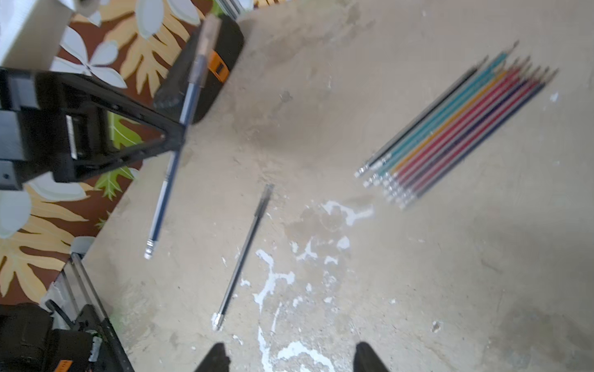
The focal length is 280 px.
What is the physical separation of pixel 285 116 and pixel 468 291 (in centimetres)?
33.9

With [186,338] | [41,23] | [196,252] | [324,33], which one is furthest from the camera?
[324,33]

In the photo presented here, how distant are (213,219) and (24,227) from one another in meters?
0.47

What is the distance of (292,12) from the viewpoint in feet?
2.01

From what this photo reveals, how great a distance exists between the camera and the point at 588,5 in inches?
11.52

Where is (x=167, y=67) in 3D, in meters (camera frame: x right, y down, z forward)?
(-0.336, -0.283, 0.718)

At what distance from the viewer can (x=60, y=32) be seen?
19.0 centimetres

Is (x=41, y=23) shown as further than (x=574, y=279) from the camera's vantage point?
No

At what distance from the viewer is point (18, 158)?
15.6 centimetres

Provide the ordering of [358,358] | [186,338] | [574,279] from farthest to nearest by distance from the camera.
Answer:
[186,338] → [574,279] → [358,358]

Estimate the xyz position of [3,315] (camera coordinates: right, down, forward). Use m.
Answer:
(-0.379, 0.156, 0.335)

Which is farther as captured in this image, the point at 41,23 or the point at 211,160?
the point at 211,160

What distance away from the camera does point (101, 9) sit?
1.965 feet

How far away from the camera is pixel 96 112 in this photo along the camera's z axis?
0.19m

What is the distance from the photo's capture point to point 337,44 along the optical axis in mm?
478

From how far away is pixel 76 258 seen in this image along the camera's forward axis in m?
0.62

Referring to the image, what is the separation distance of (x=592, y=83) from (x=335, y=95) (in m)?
0.27

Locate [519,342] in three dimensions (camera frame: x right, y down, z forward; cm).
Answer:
(16.1, 10.6, 20.0)

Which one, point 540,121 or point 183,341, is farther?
point 183,341

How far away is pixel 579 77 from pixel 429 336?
0.26 m

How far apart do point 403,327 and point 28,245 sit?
75.9cm

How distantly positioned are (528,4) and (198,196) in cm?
50.6

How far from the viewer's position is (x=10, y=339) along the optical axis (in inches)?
12.86
